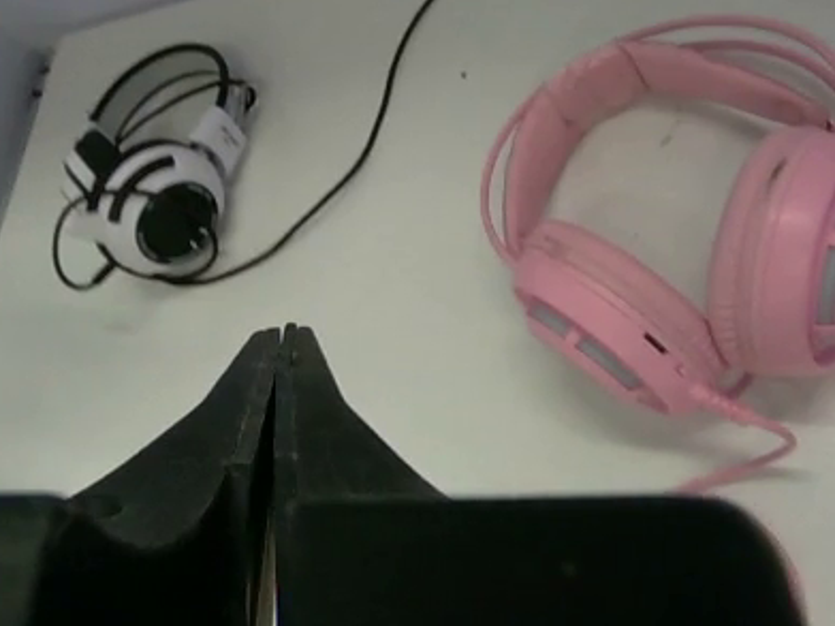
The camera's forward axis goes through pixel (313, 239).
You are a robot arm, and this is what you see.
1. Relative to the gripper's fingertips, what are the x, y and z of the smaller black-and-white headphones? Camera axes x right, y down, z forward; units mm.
(-107, -45, 432)
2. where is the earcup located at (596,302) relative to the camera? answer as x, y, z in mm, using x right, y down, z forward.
(117, 26, 347)
